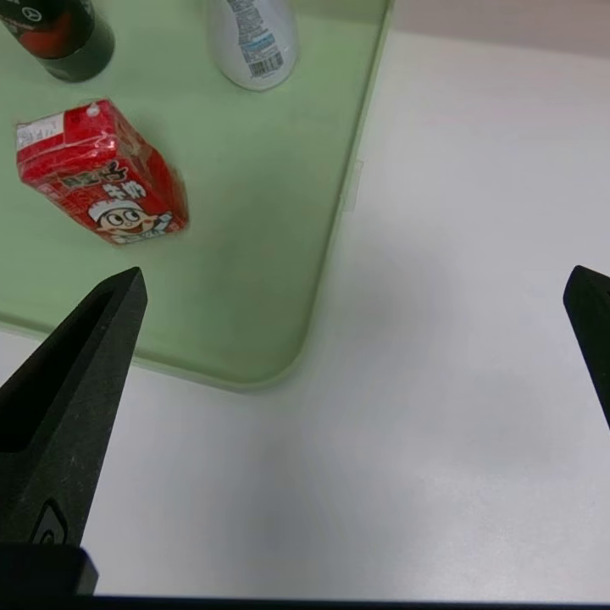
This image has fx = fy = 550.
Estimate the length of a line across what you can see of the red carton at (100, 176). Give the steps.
Physical size ≈ 5.2 cm
Endpoints: (64, 211), (141, 138)
Apparent size = √((141 - 64)² + (211 - 138)²) = 106 px
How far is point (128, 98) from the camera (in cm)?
33.9
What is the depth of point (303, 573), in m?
0.278
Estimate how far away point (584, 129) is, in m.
0.301
